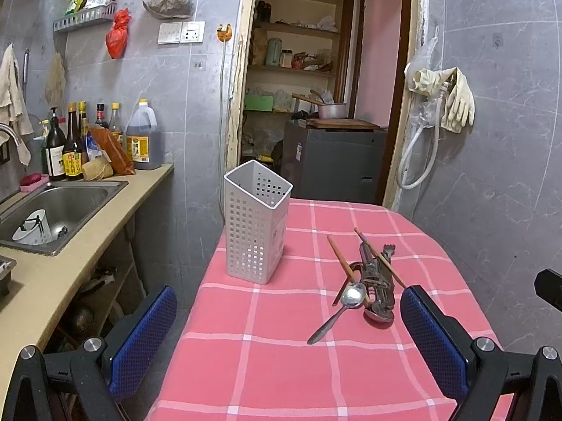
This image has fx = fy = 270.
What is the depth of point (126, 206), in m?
0.586
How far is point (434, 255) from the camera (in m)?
0.510
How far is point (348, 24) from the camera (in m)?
1.819
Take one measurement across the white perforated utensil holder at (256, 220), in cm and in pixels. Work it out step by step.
Real size ≈ 19.6 cm
Edges: (243, 279), (260, 163)
Size in pixels = √((260 - 243)² + (279 - 163)²) = 117 px
